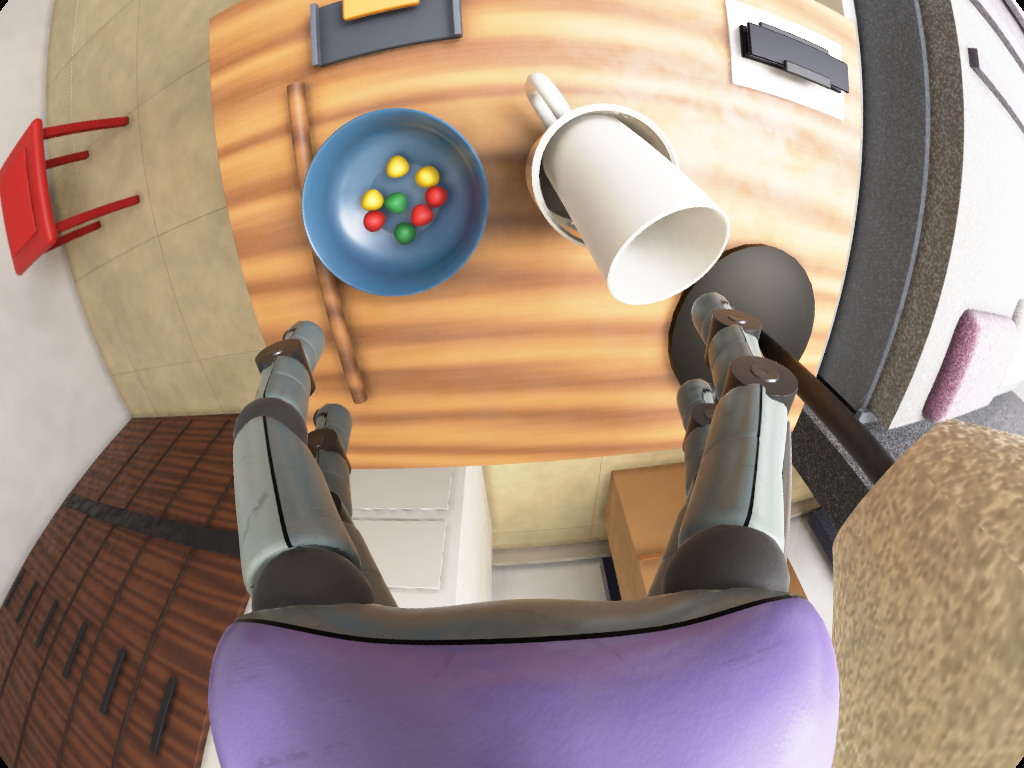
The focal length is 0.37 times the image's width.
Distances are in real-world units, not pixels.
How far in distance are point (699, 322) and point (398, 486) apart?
3.443ft

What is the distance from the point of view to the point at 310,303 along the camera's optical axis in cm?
32.4

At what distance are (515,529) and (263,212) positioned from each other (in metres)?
1.772

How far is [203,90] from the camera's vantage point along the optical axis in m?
0.681

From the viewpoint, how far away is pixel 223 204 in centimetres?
91.5

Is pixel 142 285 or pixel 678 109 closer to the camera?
pixel 678 109

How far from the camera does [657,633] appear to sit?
3.0 centimetres

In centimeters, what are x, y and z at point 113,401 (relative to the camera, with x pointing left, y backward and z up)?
(214.8, -124.8, -9.4)

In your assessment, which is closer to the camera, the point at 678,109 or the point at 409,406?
the point at 678,109

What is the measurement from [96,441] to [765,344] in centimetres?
252.8

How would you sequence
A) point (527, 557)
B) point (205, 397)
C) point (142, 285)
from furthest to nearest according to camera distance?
1. point (527, 557)
2. point (205, 397)
3. point (142, 285)

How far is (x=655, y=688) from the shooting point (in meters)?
0.023

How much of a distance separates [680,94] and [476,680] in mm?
363

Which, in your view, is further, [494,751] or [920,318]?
[920,318]

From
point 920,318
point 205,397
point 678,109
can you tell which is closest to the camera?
point 678,109

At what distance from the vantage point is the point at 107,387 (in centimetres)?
120.8

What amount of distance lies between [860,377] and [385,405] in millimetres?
1110

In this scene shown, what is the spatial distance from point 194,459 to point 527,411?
58.26 inches

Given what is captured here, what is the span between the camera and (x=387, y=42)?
0.198 meters

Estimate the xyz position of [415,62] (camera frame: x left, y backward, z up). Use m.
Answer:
(0.075, -0.216, 0.250)

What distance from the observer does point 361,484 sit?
1.047 metres

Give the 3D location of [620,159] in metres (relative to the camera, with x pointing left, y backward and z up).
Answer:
(-0.051, -0.154, 0.106)

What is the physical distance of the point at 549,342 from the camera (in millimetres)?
355
